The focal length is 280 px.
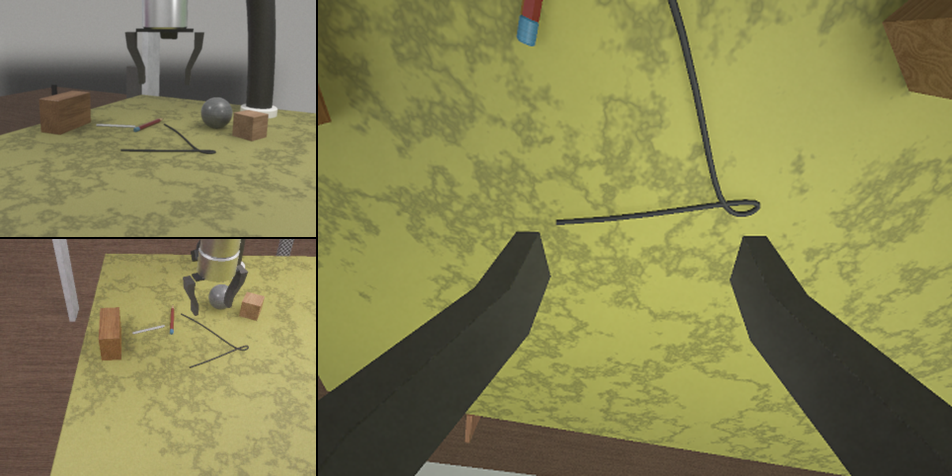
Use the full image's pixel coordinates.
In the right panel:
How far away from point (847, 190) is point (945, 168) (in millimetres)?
64

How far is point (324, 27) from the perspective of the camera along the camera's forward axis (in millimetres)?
154

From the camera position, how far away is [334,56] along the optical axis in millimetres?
162

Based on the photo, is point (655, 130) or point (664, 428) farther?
point (664, 428)

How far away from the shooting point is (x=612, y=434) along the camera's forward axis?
19.28 inches

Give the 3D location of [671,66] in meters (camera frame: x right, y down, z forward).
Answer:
(0.022, -0.102, 0.162)

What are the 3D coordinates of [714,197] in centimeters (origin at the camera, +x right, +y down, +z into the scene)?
(6.1, -3.2, 21.2)

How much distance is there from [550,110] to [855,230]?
25.5 cm

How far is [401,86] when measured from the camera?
170 mm

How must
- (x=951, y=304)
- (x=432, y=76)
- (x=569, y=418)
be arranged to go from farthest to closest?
1. (x=569, y=418)
2. (x=951, y=304)
3. (x=432, y=76)

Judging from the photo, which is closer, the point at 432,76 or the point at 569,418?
the point at 432,76

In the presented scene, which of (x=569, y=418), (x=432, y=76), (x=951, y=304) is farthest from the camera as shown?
(x=569, y=418)

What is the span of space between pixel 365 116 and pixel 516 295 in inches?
7.89

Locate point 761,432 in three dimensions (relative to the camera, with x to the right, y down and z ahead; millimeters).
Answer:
(218, 335, 477)

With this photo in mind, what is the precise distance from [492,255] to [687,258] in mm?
177

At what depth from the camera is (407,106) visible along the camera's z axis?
177mm

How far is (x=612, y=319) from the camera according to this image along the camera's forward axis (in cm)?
30.2

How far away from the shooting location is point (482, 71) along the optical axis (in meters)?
0.165

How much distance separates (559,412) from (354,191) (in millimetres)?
399

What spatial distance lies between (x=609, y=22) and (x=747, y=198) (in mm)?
148

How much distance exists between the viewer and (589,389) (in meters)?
0.395

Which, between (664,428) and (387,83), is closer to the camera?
(387,83)

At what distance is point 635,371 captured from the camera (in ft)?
1.197
